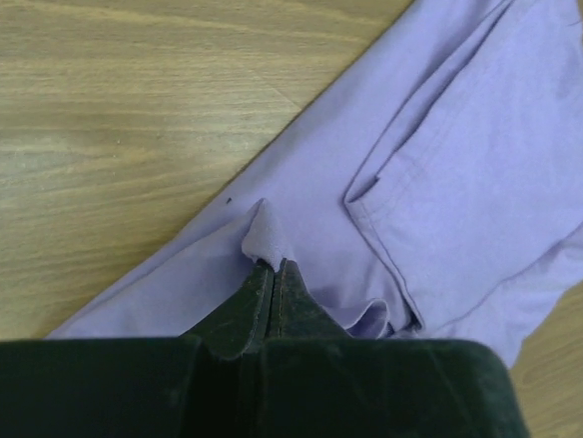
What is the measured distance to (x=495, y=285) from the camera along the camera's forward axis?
0.26m

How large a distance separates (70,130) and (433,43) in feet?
0.63

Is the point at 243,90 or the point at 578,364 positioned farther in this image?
the point at 578,364

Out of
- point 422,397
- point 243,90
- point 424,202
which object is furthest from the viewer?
point 424,202

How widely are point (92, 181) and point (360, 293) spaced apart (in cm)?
14.8

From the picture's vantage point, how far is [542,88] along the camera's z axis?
254 mm

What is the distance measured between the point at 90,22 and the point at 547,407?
42.4 centimetres

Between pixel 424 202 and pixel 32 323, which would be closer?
pixel 32 323

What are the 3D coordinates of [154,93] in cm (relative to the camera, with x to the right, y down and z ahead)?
(-6.1, -5.6, 17.4)

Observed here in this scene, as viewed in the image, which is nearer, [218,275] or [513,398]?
[513,398]

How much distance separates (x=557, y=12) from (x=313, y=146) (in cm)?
18.6

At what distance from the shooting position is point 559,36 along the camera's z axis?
24.9 centimetres

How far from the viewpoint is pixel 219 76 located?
0.18 meters

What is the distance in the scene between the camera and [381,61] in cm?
20.8

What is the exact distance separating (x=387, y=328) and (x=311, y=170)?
0.11 metres

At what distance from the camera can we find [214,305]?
185mm

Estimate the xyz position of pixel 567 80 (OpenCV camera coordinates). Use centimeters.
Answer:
(18.8, -9.4, 26.3)

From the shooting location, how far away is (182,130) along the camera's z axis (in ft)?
0.59

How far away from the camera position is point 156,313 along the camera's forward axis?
0.18 m

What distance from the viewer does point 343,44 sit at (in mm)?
204

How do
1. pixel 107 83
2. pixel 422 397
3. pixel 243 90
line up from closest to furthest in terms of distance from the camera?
pixel 422 397, pixel 107 83, pixel 243 90

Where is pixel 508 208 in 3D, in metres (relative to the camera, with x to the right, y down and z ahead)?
(0.146, -0.007, 0.260)

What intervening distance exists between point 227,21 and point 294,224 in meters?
0.10
